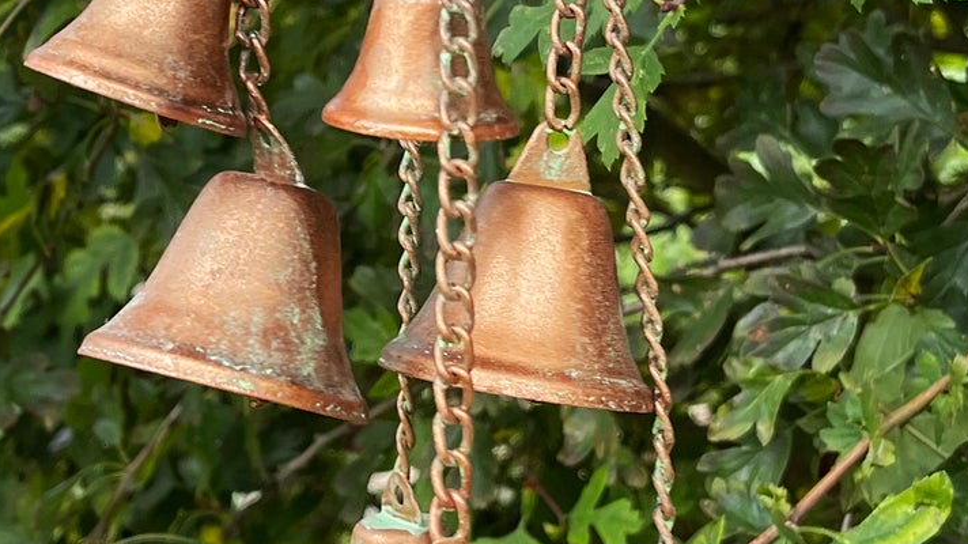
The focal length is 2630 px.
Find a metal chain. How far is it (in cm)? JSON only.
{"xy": [615, 27], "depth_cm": 57.8}
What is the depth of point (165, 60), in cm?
59.0
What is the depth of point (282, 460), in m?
0.969
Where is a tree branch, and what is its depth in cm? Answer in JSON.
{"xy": [940, 389], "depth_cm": 65.3}
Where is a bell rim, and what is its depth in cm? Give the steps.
Location: (218, 376)
Endpoints: (83, 340), (367, 412)
Span in pixels = sqrt((367 - 83)^2 + (412 - 340)^2) = 293 px
Real span: about 6.4 cm
Depth = focal length * real span / span in pixels = 2630 * 6.4 / 293 = 57.4 cm
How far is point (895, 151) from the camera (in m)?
0.751
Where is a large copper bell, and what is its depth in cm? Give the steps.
Location: (246, 298)
Endpoints: (105, 362), (340, 245)
Span in pixels = sqrt((340 - 105)^2 + (362 - 245)^2) = 263 px
Real span: about 5.8 cm
Depth = focal length * real span / span in pixels = 2630 * 5.8 / 263 = 58.0 cm
